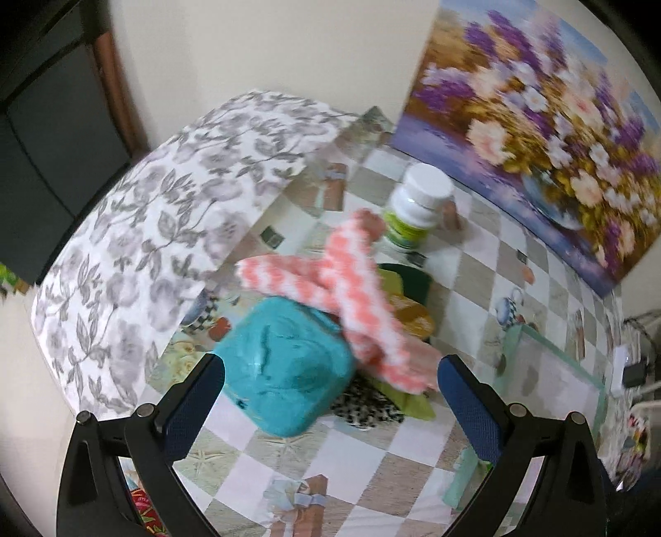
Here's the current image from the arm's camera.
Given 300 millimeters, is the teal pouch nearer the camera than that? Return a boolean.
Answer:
true
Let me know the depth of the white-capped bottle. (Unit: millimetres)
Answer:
229 millimeters
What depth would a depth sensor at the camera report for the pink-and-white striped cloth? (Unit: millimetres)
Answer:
140 millimeters
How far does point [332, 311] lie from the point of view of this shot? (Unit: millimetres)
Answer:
164 millimeters
